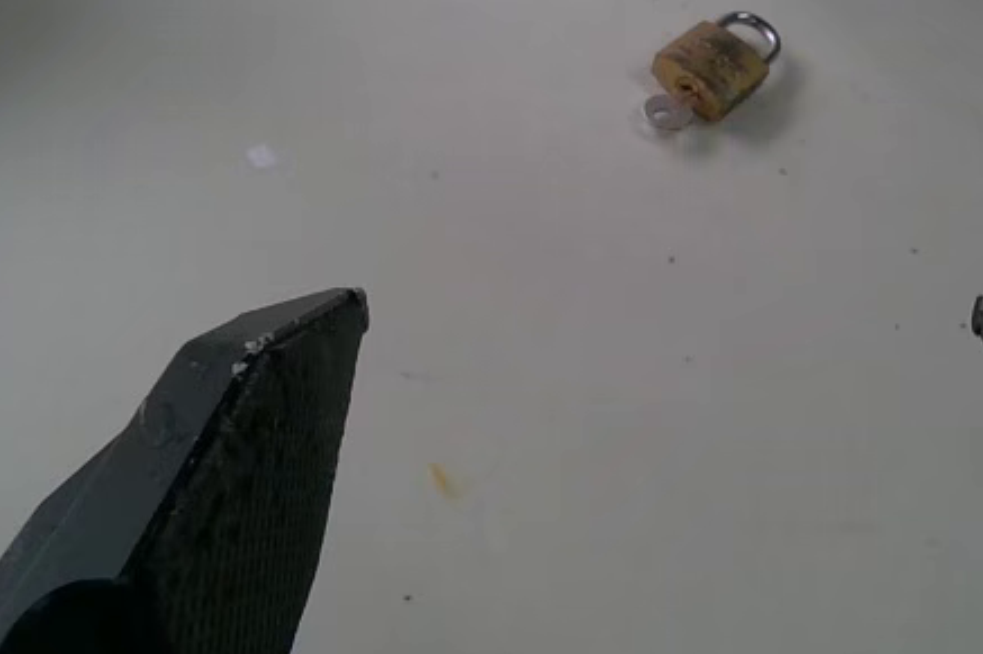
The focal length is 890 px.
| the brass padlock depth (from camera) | 24 centimetres. |
